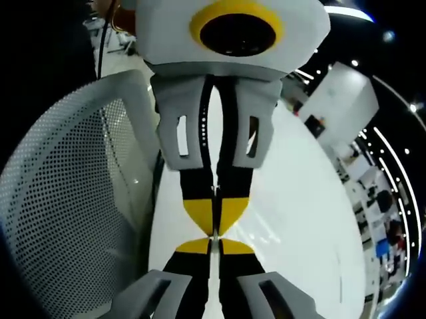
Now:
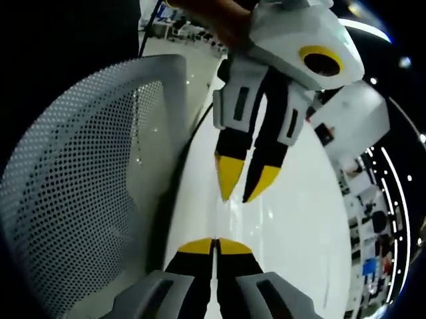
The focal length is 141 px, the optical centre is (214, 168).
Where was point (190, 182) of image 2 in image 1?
[166, 196]
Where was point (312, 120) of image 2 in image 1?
[300, 114]
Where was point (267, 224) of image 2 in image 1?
[258, 229]
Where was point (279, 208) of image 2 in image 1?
[271, 210]
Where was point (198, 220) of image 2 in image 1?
[177, 234]
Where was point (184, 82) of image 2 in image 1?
[143, 96]
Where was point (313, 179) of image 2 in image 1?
[308, 172]
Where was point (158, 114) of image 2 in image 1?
[121, 132]
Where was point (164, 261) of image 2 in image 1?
hidden
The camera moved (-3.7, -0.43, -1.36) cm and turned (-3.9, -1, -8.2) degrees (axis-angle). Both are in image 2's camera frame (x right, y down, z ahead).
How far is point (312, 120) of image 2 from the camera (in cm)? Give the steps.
Same point in image 1: (300, 114)
Lens distortion: too large to triangulate
Depth by eye ≈ 230.5 cm
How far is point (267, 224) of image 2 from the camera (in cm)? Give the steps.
Same point in image 1: (258, 229)
Lens distortion: too large to triangulate
Depth by eye ≈ 25.9 cm
